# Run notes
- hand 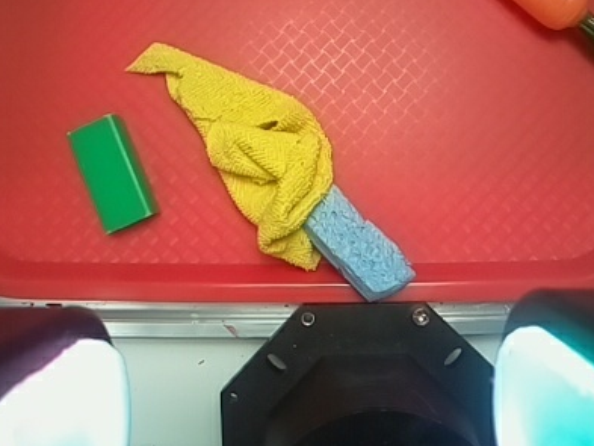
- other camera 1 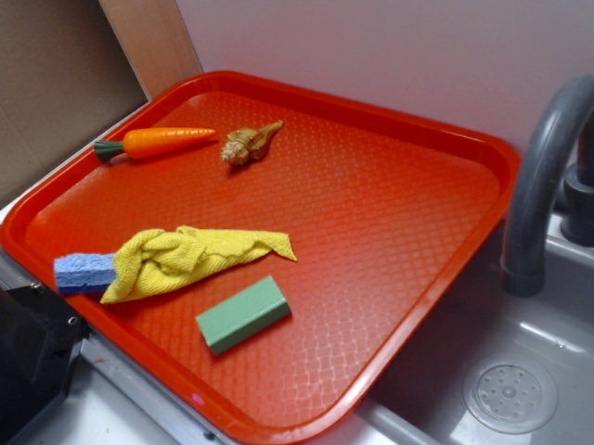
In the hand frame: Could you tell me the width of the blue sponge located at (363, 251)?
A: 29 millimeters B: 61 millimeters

A

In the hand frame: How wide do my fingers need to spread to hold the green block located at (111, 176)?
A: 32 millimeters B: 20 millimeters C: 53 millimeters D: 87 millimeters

A

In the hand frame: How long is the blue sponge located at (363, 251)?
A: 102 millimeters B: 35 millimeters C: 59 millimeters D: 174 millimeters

C

